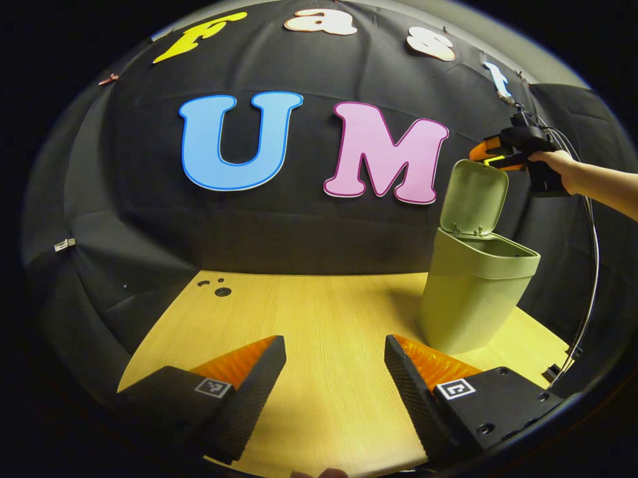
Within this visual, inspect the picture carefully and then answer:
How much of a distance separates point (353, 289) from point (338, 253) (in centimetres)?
13.6

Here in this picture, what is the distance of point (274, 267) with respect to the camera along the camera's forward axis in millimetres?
642

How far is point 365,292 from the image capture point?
609mm

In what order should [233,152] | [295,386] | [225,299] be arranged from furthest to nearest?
[225,299] → [233,152] → [295,386]

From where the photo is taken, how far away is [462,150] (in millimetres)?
517

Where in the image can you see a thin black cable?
(592, 279)

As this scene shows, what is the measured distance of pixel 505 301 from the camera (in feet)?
0.939

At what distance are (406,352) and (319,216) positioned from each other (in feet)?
1.609

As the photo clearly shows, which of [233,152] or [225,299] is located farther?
[225,299]

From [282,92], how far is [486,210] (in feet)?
1.953

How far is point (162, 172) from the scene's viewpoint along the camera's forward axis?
0.435 meters

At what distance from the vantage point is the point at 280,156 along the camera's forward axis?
47.2 cm

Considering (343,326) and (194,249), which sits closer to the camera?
(343,326)

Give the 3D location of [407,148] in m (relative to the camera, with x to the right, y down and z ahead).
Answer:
(0.238, -0.285, 0.498)

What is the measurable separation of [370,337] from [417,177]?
50.0cm

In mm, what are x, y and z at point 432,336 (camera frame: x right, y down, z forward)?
(251, 247, 378)

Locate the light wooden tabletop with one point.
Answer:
(319, 325)

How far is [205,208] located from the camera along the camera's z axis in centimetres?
50.8

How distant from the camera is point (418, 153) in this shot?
19.95 inches
